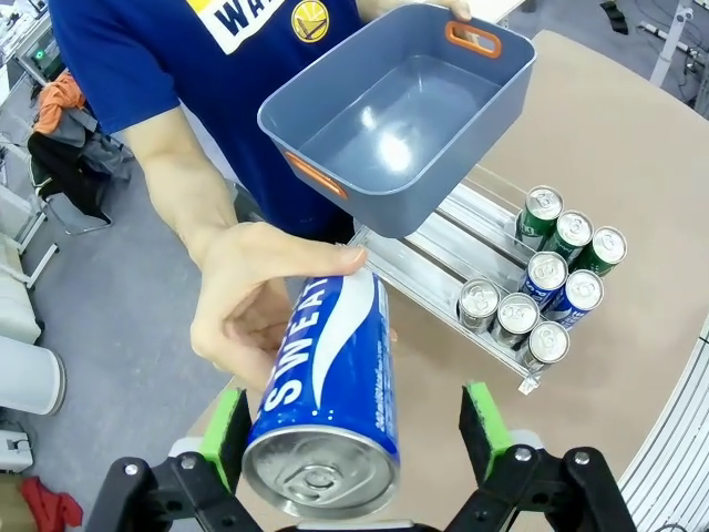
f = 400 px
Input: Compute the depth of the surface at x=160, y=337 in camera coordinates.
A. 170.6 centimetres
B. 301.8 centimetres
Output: A
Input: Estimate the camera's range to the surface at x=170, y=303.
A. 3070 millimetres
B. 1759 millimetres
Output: B
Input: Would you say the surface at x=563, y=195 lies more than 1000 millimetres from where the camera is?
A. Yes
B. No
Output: B
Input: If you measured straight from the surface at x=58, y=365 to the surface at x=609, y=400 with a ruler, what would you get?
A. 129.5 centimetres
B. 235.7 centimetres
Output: B
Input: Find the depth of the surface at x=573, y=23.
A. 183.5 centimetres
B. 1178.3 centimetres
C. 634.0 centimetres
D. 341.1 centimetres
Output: A
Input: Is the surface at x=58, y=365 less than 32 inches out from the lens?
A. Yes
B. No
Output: B
